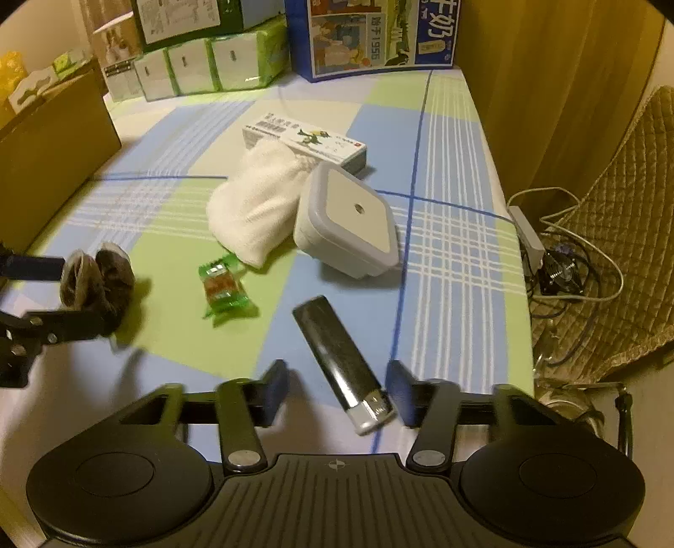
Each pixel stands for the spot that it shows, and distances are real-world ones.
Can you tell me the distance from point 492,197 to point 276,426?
25.4 cm

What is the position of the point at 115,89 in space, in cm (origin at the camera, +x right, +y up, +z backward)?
(-45.7, 41.6, -42.8)

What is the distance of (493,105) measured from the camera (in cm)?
52.8

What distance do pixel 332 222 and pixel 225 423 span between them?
0.401 ft

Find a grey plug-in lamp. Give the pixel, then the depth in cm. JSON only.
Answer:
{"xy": [350, 219], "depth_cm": 17.8}

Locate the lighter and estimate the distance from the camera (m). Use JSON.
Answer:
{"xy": [324, 333], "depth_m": 0.177}

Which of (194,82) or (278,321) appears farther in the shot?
(194,82)

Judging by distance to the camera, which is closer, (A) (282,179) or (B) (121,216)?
(A) (282,179)

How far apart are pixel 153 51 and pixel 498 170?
78.0 cm

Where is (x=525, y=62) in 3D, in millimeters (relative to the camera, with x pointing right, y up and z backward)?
(382, 462, -421)

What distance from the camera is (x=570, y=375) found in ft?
1.574

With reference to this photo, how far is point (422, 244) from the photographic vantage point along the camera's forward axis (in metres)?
0.224

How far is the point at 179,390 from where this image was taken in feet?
0.280

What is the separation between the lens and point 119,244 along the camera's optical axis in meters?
0.236

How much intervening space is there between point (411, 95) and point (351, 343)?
37.2 centimetres

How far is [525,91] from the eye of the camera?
477mm

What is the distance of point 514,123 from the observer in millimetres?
548

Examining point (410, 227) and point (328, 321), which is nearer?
point (328, 321)

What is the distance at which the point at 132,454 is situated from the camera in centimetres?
5.0
